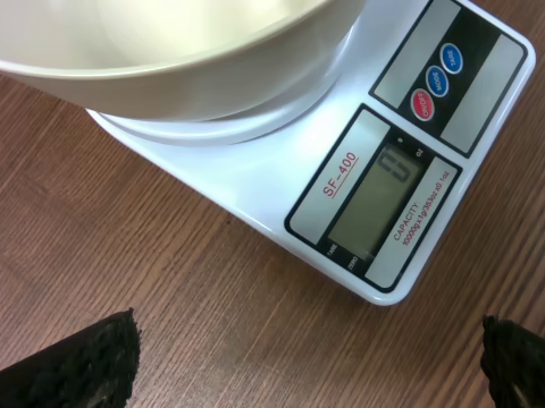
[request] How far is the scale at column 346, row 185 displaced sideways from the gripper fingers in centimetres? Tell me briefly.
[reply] Estimate: 1.3 centimetres to the right.
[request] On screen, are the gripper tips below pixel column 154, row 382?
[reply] No.
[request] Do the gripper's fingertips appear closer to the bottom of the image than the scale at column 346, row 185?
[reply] Yes.
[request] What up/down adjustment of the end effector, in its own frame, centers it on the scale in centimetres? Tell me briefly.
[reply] Around 0.8 centimetres up, I think.
